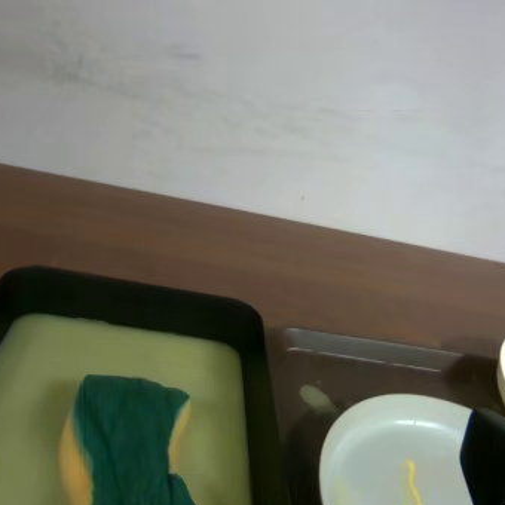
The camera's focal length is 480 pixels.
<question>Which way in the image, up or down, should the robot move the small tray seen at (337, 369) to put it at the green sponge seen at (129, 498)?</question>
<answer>down</answer>
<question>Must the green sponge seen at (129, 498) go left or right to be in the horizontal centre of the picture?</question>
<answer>right</answer>
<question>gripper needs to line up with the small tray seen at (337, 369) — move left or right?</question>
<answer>right</answer>
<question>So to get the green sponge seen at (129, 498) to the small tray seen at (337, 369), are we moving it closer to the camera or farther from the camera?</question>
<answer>farther</answer>
